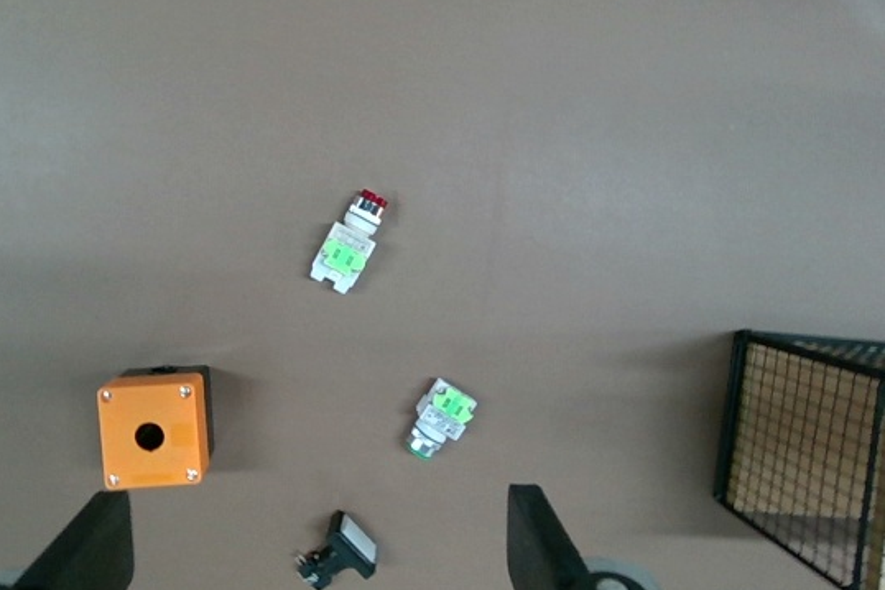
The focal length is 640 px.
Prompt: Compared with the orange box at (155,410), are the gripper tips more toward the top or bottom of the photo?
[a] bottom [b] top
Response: a

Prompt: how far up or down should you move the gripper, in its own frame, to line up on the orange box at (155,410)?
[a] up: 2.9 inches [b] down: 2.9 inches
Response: b

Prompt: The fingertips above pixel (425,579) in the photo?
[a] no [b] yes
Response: b

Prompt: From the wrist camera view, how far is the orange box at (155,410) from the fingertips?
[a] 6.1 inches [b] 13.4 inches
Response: b

